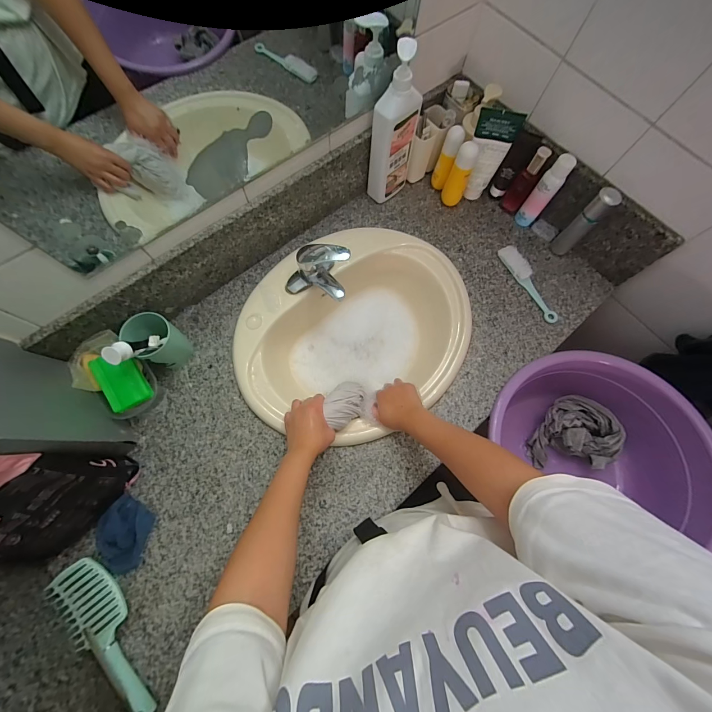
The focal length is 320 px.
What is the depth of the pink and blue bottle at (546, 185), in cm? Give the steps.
Edges: (572, 154), (519, 225)
Actual span ≈ 20.0 cm
Span in pixels = √((572 - 519)² + (225 - 154)²) = 89 px
Distance from the camera = focal length × actual span / span in pixels = 320 × 20.0 / 89 = 71.9 cm
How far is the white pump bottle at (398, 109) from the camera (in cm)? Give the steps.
Edges: (411, 37), (376, 202)
Actual span ≈ 35.7 cm
Span in pixels = √((411 - 376)² + (202 - 37)²) = 169 px
Distance from the camera = focal length × actual span / span in pixels = 320 × 35.7 / 169 = 67.6 cm
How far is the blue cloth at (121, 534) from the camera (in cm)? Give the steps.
Edges: (135, 498), (109, 572)
Actual span ≈ 13.5 cm
Span in pixels = √((135 - 109)² + (572 - 498)²) = 78 px
Distance from the camera = focal length × actual span / span in pixels = 320 × 13.5 / 78 = 55.4 cm
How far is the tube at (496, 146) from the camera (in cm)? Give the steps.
Edges: (501, 108), (475, 200)
Actual span ≈ 22.0 cm
Span in pixels = √((501 - 475)² + (200 - 108)²) = 96 px
Distance from the camera = focal length × actual span / span in pixels = 320 × 22.0 / 96 = 73.3 cm
